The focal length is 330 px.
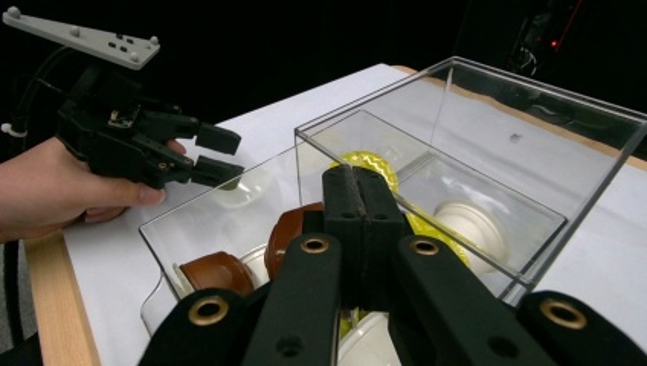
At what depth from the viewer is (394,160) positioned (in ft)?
0.770

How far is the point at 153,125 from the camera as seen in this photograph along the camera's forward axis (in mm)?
291

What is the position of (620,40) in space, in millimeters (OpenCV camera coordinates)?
(1213, -581, 1347)

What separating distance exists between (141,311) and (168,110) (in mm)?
177

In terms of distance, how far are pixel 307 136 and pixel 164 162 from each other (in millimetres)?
116

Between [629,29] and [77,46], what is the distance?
1836 millimetres

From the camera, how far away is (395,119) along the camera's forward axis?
28.8cm

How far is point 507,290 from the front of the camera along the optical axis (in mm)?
140

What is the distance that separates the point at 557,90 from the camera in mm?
257

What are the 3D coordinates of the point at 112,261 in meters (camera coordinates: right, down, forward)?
(-0.176, 0.066, 0.274)

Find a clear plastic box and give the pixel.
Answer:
(534, 98)

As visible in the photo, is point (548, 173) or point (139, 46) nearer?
point (139, 46)

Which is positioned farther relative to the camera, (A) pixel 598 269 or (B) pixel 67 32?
(A) pixel 598 269

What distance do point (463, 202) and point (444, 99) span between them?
159mm

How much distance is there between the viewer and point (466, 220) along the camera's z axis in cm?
19.6

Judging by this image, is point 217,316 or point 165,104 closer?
point 217,316

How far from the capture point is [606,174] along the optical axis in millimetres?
182

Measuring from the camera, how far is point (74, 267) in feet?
0.889
